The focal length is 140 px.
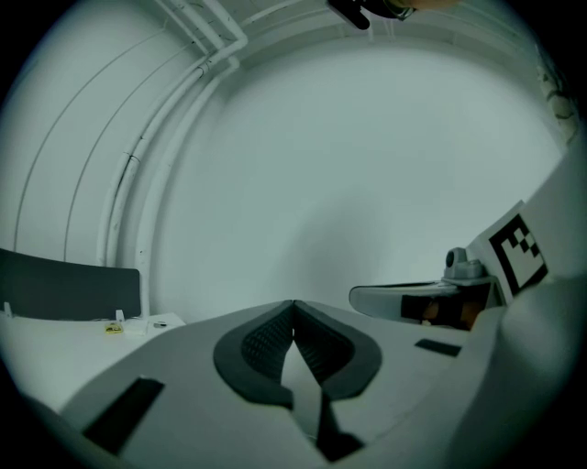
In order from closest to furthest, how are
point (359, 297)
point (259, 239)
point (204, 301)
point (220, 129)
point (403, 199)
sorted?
point (359, 297) < point (403, 199) < point (259, 239) < point (204, 301) < point (220, 129)

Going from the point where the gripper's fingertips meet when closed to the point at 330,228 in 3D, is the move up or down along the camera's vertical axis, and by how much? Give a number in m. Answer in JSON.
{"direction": "up", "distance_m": 0.073}

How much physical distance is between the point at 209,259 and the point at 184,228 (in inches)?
14.30

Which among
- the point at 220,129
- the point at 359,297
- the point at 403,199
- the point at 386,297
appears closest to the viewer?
the point at 386,297

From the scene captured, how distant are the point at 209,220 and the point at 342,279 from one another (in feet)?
2.321

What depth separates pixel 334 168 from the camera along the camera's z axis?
1.526ft

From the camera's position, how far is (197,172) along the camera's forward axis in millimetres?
842

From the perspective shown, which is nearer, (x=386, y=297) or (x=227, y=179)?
(x=386, y=297)

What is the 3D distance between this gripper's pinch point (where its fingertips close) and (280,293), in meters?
0.395

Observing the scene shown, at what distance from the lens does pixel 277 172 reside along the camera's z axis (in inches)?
22.12

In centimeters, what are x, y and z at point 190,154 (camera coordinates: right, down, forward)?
(-73.6, -57.7, 76.6)

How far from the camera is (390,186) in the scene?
38.1 centimetres

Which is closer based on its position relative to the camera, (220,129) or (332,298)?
(332,298)

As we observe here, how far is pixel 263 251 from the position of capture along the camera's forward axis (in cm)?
52.3

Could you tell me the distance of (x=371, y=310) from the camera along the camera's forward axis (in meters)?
0.113

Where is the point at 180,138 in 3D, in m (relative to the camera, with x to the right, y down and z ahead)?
(-0.718, -0.611, 0.619)

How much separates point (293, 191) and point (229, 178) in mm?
411

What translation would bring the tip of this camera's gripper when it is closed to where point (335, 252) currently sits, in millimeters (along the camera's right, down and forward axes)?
(124, 3, 311)

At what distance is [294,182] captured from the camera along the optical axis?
0.520m

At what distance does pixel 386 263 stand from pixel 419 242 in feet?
0.404

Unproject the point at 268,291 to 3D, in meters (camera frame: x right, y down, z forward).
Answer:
(-0.093, 0.214, 0.487)

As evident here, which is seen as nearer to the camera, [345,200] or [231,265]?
[345,200]

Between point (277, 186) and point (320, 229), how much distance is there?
0.259 metres

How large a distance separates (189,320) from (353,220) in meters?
1.045

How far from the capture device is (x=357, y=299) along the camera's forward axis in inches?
5.06

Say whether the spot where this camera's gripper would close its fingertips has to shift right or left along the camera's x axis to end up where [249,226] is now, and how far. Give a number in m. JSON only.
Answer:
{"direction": "left", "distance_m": 0.196}

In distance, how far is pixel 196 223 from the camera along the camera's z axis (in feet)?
2.397
